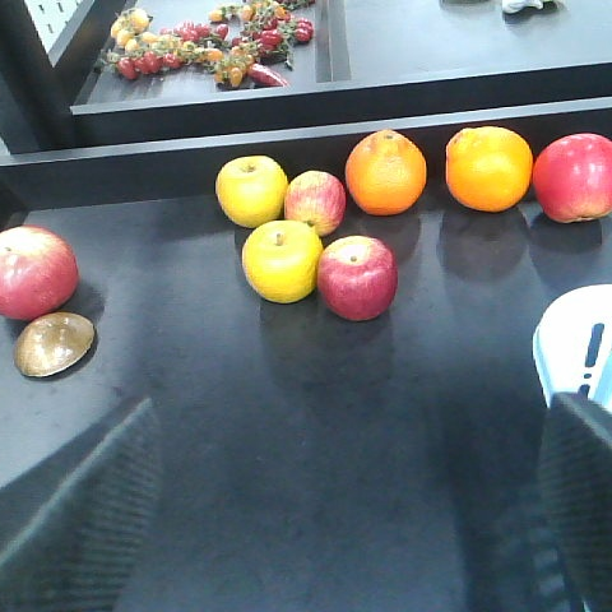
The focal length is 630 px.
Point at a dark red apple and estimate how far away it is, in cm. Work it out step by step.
Location: (23, 268)
Edges: (4, 230), (45, 313)
Span in the image = √((45 - 4)² + (313 - 230)²) = 93 px
True span ≈ 8.8 cm
Distance = focal length · true span / span in the image = 630 · 8.8 / 93 = 59.6 cm
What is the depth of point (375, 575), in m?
0.44
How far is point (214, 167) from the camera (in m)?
0.76
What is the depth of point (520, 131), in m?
0.74
